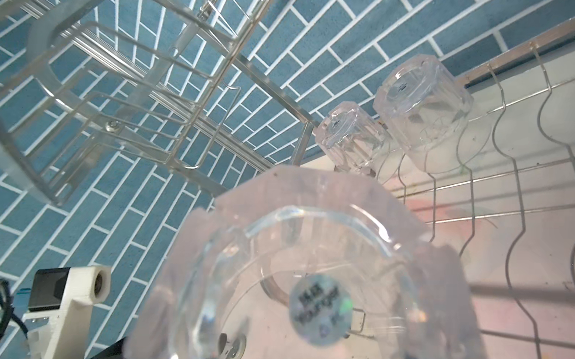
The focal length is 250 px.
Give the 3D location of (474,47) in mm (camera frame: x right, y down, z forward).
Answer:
(257, -170, 330)

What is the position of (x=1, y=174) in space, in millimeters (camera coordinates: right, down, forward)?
(-544, -10, 500)

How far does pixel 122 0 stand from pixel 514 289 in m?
0.714

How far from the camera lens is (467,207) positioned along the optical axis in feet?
0.894

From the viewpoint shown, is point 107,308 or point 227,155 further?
point 227,155

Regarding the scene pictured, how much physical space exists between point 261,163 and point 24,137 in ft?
1.733

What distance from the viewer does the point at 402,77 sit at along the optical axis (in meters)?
0.244

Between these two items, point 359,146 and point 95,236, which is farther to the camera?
point 95,236

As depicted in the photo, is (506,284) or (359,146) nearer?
(506,284)

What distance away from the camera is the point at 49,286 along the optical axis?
0.656 feet

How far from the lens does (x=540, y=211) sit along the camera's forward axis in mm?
218

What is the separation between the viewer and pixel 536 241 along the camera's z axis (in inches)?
8.29

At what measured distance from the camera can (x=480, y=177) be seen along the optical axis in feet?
0.905

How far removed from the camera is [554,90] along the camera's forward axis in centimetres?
25.9

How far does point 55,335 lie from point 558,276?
1.250 feet

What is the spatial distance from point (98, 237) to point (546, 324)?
2.343 ft

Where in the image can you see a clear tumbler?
[302, 289]

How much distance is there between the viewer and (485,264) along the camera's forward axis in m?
0.233
